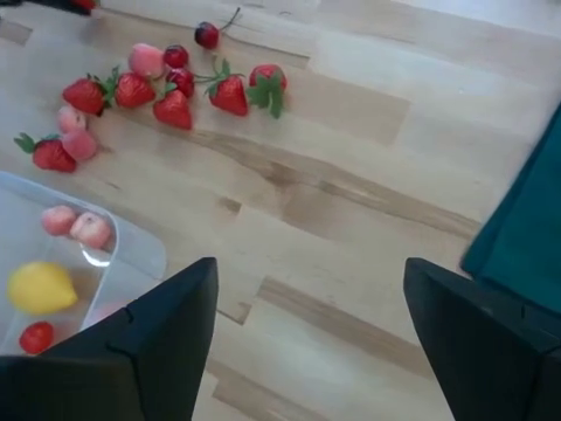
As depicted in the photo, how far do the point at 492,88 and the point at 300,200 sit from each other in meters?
0.175

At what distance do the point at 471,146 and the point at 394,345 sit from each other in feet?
0.526

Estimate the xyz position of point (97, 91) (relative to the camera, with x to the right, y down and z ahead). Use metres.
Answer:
(-0.172, -0.112, 0.359)

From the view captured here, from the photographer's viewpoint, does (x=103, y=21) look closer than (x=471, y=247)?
No

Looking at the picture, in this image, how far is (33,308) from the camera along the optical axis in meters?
0.299

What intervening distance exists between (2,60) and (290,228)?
385 millimetres

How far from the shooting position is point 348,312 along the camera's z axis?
281mm

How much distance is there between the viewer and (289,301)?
0.293m

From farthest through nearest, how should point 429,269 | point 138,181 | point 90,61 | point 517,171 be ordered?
1. point 90,61
2. point 138,181
3. point 517,171
4. point 429,269

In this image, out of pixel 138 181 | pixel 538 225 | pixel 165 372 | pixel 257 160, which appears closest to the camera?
pixel 165 372

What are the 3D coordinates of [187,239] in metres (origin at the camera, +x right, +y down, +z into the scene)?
(-0.079, 0.024, 0.324)

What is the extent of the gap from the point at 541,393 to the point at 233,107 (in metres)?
0.301

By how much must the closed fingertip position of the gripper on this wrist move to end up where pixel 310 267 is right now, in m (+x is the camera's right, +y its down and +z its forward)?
(0.011, 0.026, 0.186)

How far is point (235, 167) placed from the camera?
329 millimetres

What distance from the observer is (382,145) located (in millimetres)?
304

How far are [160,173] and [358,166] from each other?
0.175m

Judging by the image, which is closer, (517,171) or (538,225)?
(538,225)

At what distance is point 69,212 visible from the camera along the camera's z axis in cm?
33.5

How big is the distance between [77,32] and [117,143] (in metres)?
0.150

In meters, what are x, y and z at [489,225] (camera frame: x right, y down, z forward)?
(0.150, 0.010, 0.271)

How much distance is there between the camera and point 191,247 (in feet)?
1.054

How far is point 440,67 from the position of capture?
0.308m

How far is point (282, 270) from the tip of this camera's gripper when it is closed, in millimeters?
193

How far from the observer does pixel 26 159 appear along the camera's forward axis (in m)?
0.383

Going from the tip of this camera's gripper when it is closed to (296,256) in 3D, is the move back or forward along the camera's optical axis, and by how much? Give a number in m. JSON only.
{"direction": "forward", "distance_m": 0.191}

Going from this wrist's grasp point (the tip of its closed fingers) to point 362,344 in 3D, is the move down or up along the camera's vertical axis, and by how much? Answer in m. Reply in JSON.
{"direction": "down", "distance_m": 0.079}

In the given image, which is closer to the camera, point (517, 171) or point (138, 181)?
point (517, 171)
